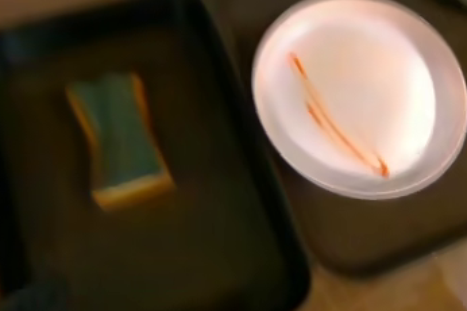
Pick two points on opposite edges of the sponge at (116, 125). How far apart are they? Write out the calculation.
Physical span ≈ 9.8 cm
Edge pixels: (104, 76), (136, 202)
Apparent span = √((136 - 104)² + (202 - 76)²) = 130 px
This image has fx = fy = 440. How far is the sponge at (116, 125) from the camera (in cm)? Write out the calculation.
Depth = focal length × physical span / apparent span = 440 × 9.8 / 130 = 33.2 cm
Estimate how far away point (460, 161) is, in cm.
38.4
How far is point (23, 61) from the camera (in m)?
0.358
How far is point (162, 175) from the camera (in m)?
0.323
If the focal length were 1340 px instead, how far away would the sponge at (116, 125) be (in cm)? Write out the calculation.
Depth = focal length × physical span / apparent span = 1340 × 9.8 / 130 = 101.0 cm
